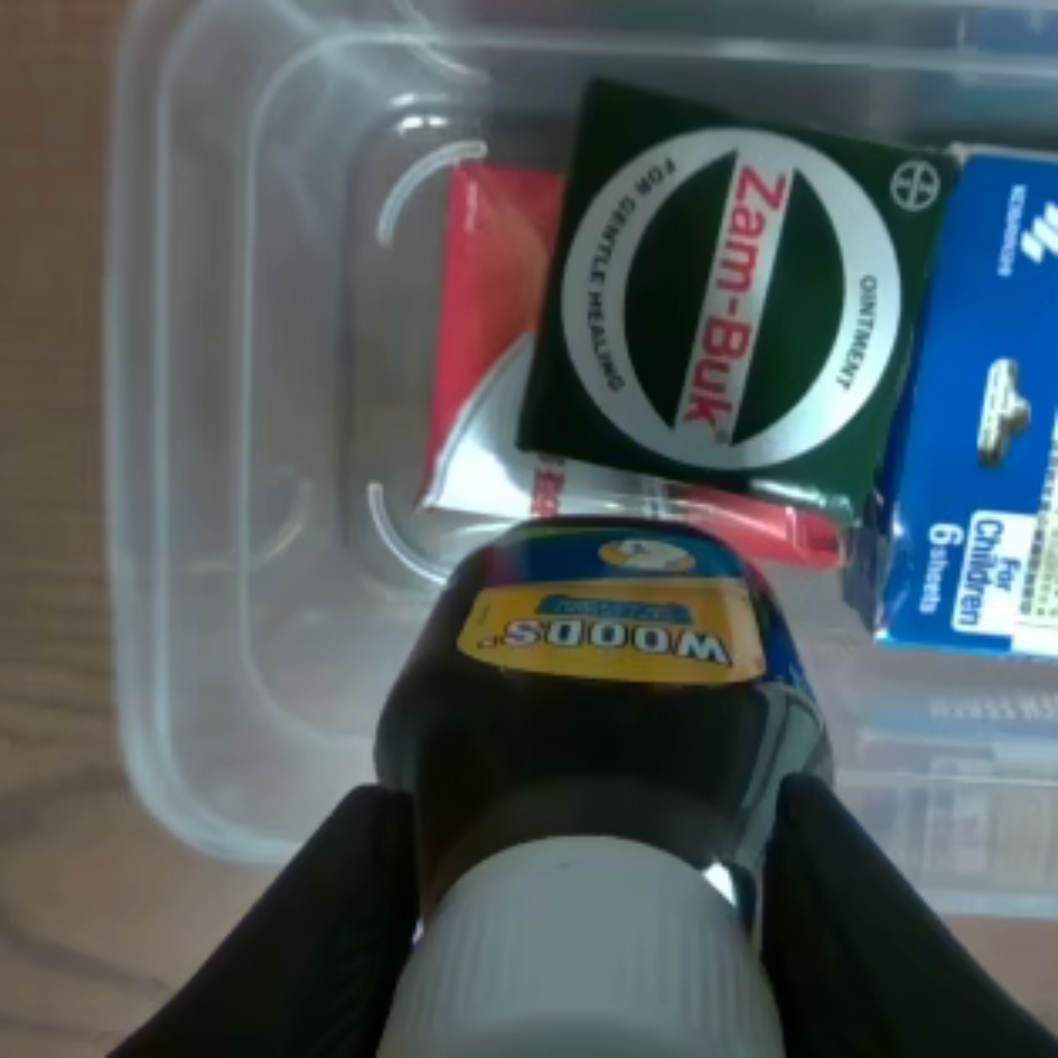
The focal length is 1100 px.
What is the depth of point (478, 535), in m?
0.250
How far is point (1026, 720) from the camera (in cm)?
25.0
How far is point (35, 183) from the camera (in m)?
0.241
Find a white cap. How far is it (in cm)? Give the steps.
Position in the image: (582, 958)
Edges: (421, 947), (750, 947)
Apparent size = 750 - 421 = 329 px
True size: about 2.4 cm
Depth = focal length * true size / apparent size = 1100 * 2.4 / 329 = 8.0 cm
